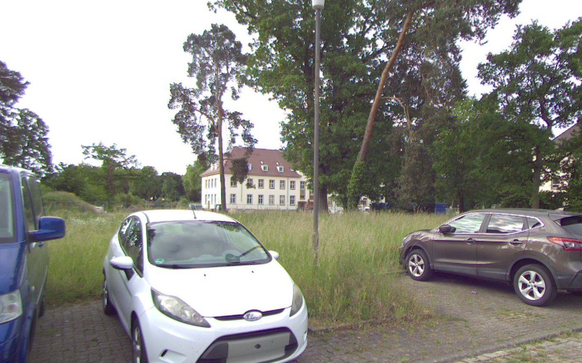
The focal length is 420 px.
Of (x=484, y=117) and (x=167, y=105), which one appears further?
(x=167, y=105)

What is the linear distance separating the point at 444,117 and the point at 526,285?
2496 centimetres

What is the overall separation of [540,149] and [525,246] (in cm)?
3555

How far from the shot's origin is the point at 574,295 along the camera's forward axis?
742cm

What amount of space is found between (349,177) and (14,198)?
29552 mm

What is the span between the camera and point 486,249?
763cm

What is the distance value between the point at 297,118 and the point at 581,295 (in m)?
28.7

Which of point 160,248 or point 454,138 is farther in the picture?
point 454,138

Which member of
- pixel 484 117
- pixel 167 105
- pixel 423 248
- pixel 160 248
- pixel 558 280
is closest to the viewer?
pixel 160 248

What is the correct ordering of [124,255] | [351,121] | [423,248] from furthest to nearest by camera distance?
[351,121] → [423,248] → [124,255]

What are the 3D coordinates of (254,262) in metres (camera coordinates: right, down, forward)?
(-0.39, 0.84, 4.52)

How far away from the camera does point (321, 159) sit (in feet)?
115

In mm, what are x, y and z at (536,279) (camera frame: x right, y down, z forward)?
(4108, 1576, 6777)

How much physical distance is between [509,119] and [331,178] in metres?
14.4

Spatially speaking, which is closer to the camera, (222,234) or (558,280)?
(222,234)

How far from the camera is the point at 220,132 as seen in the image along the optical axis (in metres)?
48.0

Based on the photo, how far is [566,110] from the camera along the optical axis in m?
34.4

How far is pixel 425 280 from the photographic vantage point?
8839 millimetres

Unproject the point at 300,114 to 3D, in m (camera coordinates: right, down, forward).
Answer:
(0.76, -5.21, 34.44)

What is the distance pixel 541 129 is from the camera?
38.0 m

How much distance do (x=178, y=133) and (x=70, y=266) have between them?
42203 mm

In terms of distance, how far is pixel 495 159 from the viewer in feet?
121

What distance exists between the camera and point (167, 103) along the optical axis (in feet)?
158
